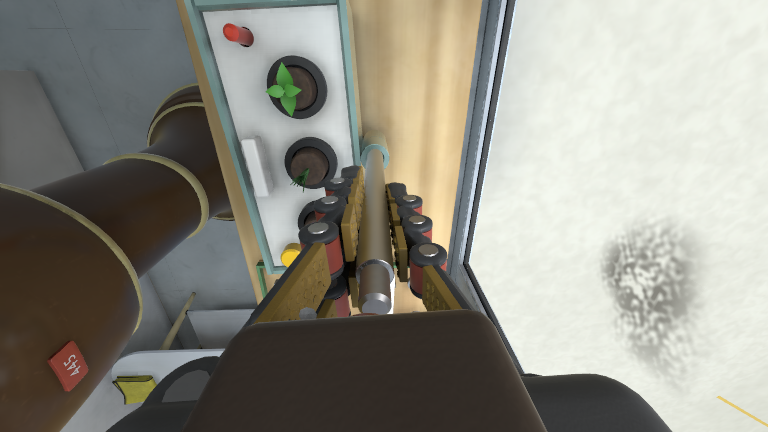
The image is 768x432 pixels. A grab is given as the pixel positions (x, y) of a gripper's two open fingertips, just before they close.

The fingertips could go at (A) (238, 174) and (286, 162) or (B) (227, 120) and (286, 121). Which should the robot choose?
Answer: A

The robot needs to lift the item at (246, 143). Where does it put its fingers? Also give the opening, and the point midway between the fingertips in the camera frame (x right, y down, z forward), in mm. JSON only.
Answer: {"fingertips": [[243, 165], [278, 163]], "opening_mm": 36, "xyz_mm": [-126, -53, 284]}

